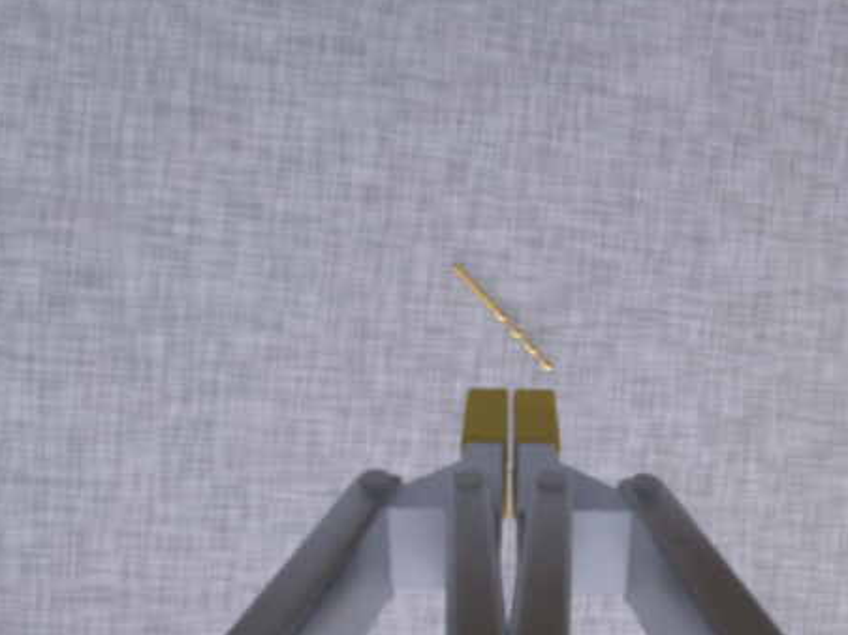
how much do we shift the wrist sideways to center the fingers on the drill bit
-> left: 0.2 inches
Is the point at (x=403, y=295) rightward of where the gripper currently is?
(a) Yes
(b) No
-> b
What's the remaining forward stroke to the drill bit?
(a) 21.1 inches
(b) 4.6 inches
(c) 9.8 inches
-> b
Distance between end-effector fingertips and the point at (x=245, y=570)?
(a) 6.3 inches
(b) 12.8 inches
-> a
The point at (x=403, y=295): how far in front of the fingers, along the direction the hand points?
(a) 4.5 inches
(b) 8.7 inches
(c) 16.9 inches
(d) 2.3 inches
-> a
